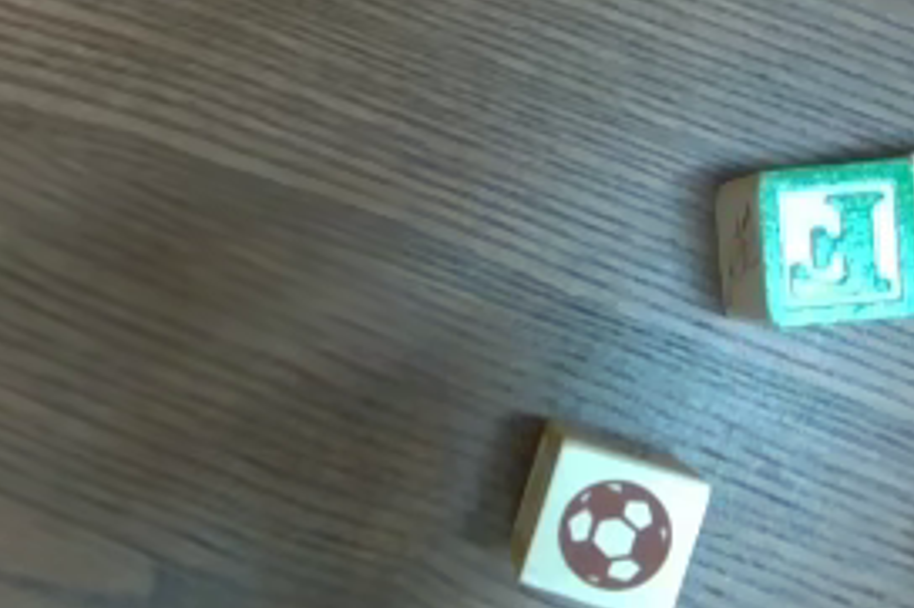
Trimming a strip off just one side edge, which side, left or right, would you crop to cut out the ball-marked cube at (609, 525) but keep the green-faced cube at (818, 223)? Left.
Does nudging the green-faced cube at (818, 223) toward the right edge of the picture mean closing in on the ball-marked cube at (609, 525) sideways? No.
